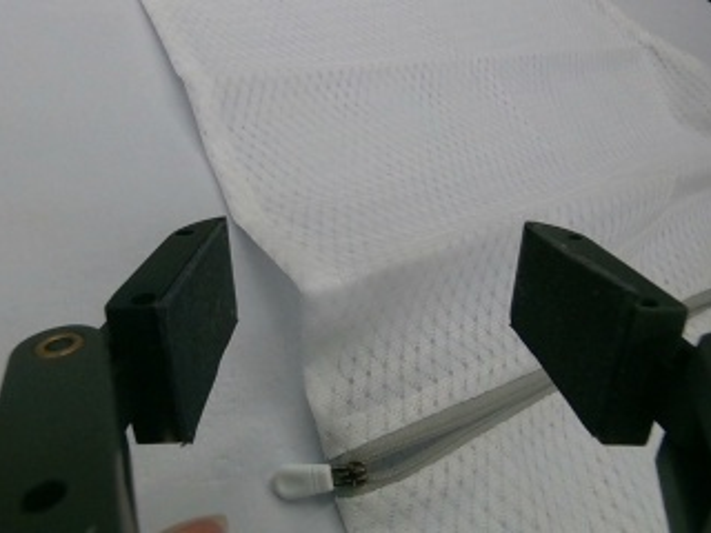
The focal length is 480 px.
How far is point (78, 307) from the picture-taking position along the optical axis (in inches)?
6.42

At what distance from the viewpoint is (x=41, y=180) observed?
0.613 feet

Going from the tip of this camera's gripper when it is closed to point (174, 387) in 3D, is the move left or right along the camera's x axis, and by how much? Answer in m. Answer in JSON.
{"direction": "left", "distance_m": 0.036}

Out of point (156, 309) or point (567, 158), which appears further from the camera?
point (567, 158)

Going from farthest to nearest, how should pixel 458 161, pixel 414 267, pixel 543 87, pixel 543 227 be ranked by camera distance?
pixel 543 87 > pixel 458 161 > pixel 414 267 > pixel 543 227

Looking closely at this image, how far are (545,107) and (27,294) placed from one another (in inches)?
11.88

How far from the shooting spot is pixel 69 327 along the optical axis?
0.07m

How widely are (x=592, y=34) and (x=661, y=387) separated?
404mm

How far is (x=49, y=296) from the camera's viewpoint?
0.16 m

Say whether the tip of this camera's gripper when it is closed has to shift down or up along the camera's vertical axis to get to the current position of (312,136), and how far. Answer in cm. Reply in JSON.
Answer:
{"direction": "up", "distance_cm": 6.7}

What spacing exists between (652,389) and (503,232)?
0.17 meters

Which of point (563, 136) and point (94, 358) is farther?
point (563, 136)

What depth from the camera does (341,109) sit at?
260mm

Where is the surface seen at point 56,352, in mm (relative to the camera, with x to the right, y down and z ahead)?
(-46, 13, 72)

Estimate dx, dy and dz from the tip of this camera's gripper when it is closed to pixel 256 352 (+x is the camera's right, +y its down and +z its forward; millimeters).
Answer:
(-42, 29, 60)

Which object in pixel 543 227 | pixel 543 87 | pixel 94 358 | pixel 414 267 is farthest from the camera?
pixel 543 87

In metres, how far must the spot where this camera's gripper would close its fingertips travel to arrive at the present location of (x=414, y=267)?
0.10

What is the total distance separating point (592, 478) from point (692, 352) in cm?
12.7

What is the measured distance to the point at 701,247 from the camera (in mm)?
273

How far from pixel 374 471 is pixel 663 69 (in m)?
0.40

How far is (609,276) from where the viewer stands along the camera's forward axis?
0.08 metres

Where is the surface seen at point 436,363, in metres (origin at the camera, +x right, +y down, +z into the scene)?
(0.032, 0.038, 0.190)

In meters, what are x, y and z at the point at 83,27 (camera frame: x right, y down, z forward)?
(-0.140, -0.123, 0.243)

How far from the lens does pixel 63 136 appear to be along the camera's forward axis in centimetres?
20.1

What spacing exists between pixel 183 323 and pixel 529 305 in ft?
0.23

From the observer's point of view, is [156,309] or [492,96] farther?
[492,96]

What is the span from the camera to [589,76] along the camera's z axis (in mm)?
354
